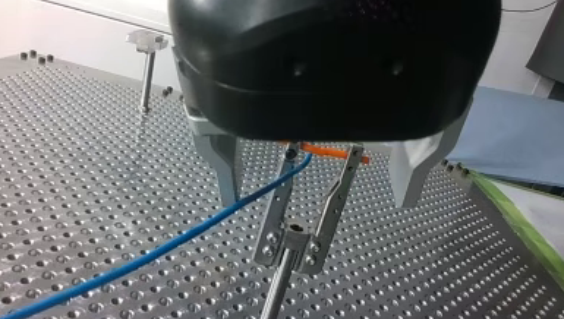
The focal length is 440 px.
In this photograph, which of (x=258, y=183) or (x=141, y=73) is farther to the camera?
(x=141, y=73)

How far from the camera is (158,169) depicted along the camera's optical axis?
498 mm

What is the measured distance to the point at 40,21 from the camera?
122.7 centimetres

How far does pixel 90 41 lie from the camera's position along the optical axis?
124.6cm

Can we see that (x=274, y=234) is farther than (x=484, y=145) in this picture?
No

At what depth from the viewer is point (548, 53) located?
1383mm

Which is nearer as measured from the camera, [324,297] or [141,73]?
[324,297]

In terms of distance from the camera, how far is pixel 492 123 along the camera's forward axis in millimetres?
1059

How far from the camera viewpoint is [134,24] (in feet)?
4.085

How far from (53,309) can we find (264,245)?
6.57 inches

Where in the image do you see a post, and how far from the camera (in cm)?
[273, 303], 20.4 cm

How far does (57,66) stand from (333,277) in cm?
62.2

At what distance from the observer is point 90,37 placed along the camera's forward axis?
124.2 cm

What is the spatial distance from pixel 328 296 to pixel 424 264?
0.459 feet

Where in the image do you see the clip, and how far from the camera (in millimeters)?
[299,230], 197 millimeters

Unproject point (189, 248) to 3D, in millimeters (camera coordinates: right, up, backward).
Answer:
(-78, -75, -374)

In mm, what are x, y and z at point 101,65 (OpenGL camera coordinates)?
(-504, 264, -1265)

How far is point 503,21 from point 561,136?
507 mm

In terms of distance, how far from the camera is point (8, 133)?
0.482m
